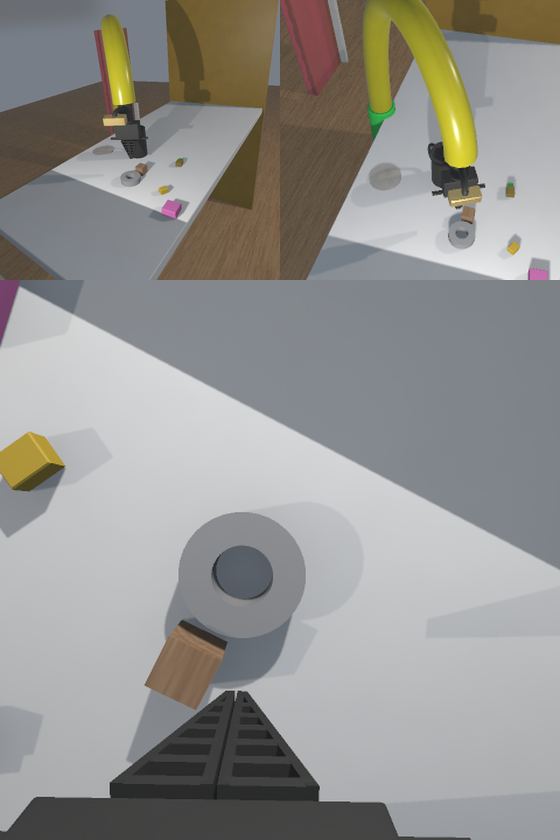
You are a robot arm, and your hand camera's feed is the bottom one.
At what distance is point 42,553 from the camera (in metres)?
0.21

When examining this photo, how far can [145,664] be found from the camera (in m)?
0.22

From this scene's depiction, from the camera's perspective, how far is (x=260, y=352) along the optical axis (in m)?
0.20

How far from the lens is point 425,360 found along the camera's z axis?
20.5 centimetres

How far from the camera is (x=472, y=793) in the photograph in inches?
9.33

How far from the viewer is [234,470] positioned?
20.8 centimetres

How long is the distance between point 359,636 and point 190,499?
0.12 m

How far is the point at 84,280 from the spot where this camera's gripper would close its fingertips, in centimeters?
22.3

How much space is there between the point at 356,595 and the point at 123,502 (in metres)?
0.14

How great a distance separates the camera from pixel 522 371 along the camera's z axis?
0.21m

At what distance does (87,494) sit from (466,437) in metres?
0.21

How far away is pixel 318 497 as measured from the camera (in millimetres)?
212

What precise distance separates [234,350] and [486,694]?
24.2cm

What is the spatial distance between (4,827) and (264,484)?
260 millimetres

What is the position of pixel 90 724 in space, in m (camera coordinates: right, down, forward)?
(-0.113, 0.097, 0.223)

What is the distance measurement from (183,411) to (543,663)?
0.25m

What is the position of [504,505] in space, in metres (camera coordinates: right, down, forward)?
(0.125, -0.030, 0.216)

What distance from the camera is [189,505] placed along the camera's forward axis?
21.0 cm

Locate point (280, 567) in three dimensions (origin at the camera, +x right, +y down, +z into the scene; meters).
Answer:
(0.000, 0.004, 0.197)
